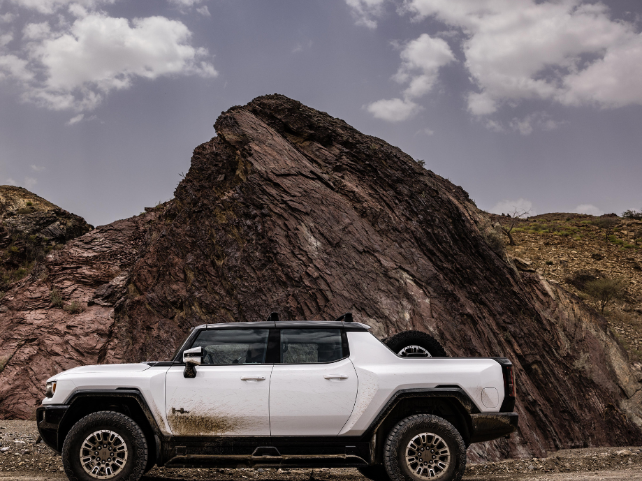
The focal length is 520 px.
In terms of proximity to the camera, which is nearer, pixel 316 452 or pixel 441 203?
pixel 316 452

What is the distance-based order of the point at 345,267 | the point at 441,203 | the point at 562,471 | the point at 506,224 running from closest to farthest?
the point at 562,471 → the point at 345,267 → the point at 441,203 → the point at 506,224

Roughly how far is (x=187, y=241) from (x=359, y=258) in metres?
4.27

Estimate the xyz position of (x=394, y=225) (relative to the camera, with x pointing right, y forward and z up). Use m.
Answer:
(1.70, 12.17, 0.34)

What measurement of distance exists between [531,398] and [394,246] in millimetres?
4066

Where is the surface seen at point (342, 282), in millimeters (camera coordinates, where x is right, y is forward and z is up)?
(437, 10700, -864)

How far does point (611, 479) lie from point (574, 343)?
6.09 meters

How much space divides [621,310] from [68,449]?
92.3 ft

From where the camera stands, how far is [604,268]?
3176 centimetres

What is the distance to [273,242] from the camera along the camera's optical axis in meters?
11.3

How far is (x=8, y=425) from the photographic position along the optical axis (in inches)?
396

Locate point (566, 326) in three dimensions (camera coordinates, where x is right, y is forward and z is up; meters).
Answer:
(5.97, 12.99, -2.10)

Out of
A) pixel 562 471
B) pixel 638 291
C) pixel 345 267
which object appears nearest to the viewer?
pixel 562 471

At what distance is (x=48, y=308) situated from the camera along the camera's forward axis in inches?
549

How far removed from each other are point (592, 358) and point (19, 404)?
528 inches

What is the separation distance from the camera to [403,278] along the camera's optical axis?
432 inches

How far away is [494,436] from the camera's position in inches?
238

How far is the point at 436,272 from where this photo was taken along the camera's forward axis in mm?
11302

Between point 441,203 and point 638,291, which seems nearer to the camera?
point 441,203

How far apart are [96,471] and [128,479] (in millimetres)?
375

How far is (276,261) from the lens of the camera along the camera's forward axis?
11.1 m

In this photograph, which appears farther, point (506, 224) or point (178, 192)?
point (506, 224)

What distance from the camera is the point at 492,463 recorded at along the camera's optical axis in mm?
8296
